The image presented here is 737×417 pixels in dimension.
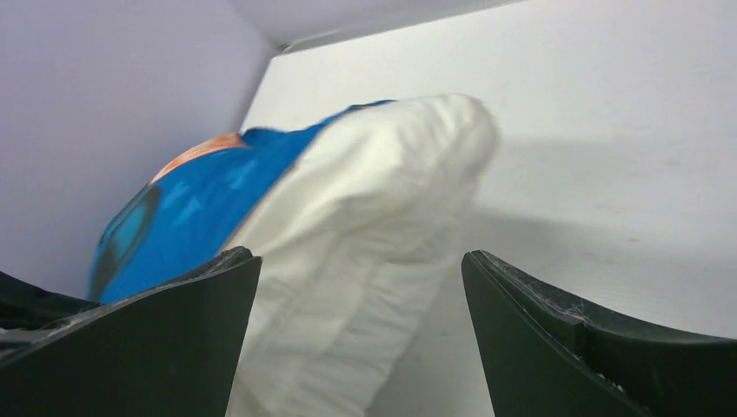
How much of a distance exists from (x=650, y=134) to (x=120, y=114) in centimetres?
82.7

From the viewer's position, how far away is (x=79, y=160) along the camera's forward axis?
2.154 feet

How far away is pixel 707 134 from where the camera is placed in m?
0.368

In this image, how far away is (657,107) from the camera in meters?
0.402

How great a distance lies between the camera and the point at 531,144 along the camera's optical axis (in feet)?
1.513

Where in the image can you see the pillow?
(374, 200)

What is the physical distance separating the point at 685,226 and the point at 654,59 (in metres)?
0.206

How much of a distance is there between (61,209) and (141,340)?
0.751 meters

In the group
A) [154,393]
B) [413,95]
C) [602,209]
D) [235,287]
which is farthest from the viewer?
[413,95]

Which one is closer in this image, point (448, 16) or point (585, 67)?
point (585, 67)

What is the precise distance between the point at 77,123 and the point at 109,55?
0.446 feet

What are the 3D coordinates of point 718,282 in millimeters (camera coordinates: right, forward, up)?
(309, 323, -63)

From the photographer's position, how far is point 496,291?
11.0 centimetres

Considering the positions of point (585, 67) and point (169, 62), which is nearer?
point (585, 67)

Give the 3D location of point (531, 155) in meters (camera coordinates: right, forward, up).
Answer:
(0.204, 0.456, 0.067)

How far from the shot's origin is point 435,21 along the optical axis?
2.089 feet

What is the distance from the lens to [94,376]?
6.0 centimetres

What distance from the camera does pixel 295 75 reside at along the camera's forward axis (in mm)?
798
